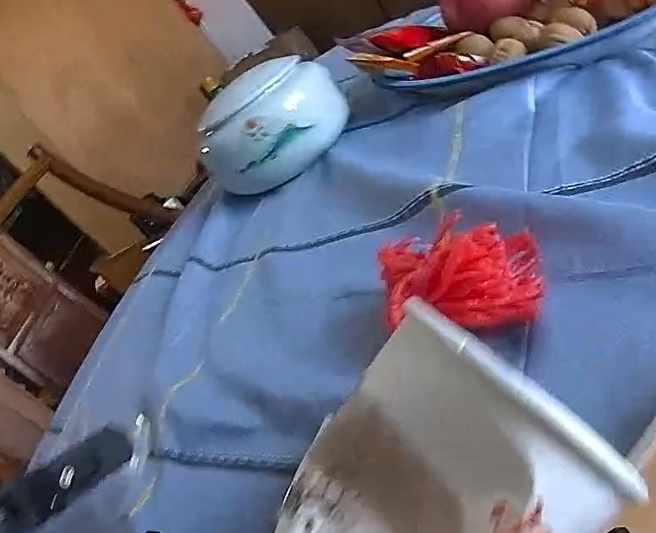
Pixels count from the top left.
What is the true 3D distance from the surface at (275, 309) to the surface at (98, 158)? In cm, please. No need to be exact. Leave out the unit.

187

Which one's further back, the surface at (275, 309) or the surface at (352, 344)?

surface at (275, 309)

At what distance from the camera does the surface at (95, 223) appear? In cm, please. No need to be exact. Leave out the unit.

209

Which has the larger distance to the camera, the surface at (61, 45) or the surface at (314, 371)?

surface at (61, 45)

